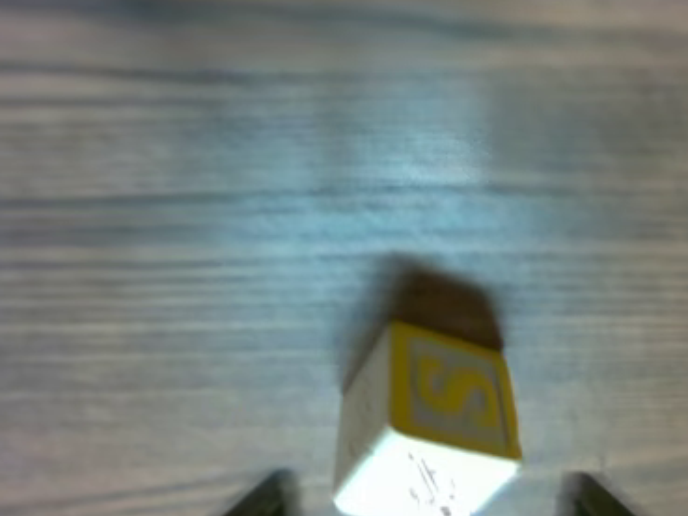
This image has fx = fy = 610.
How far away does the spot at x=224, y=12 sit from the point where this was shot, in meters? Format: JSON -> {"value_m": 0.093}
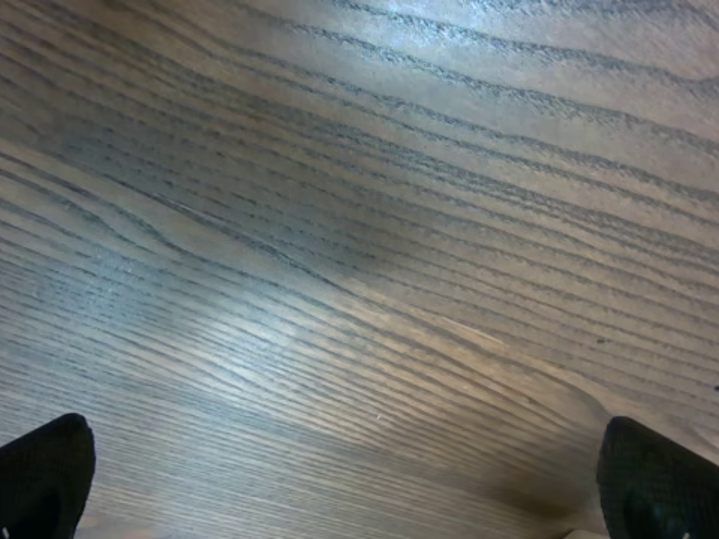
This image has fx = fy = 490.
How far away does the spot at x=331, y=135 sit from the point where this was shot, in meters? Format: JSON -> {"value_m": 0.149}
